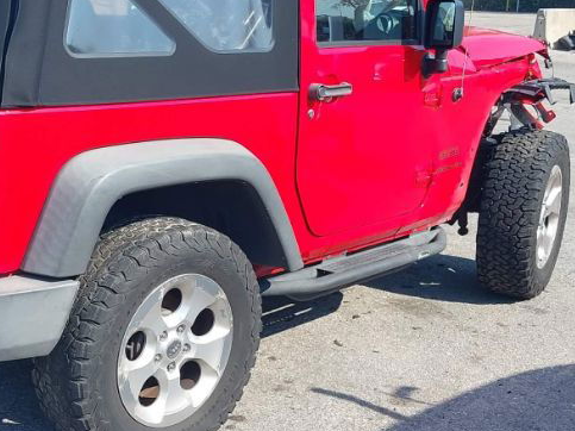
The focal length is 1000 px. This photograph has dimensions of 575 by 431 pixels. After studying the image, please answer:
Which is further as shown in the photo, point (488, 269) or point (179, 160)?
point (488, 269)

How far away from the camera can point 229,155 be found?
3.53 metres

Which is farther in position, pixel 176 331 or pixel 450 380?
pixel 450 380

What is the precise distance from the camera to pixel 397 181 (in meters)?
4.60

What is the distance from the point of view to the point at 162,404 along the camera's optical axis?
11.8 feet

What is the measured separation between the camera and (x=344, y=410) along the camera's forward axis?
13.6 feet

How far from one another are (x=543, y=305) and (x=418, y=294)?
2.20ft

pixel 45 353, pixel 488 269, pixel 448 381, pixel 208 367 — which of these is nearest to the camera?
pixel 45 353

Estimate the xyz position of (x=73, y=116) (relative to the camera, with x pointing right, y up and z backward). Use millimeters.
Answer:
(-674, 314, -3125)

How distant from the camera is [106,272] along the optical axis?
3.23 meters

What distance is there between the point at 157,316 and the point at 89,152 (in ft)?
2.13

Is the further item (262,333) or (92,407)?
(262,333)

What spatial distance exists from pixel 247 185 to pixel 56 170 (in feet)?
2.66

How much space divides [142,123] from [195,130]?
0.81ft

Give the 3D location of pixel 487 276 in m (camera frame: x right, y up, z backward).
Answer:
(1.07, -0.33, -5.55)

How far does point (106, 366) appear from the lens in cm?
327

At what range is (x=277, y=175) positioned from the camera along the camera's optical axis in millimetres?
3859

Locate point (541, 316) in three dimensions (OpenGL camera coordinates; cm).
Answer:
(134, -54, -549)

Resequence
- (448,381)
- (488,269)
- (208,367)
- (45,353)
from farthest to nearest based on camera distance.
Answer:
(488,269), (448,381), (208,367), (45,353)

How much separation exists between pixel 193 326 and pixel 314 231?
0.71m

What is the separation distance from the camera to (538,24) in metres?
24.5

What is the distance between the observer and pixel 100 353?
324 cm

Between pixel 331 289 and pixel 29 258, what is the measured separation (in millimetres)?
1579
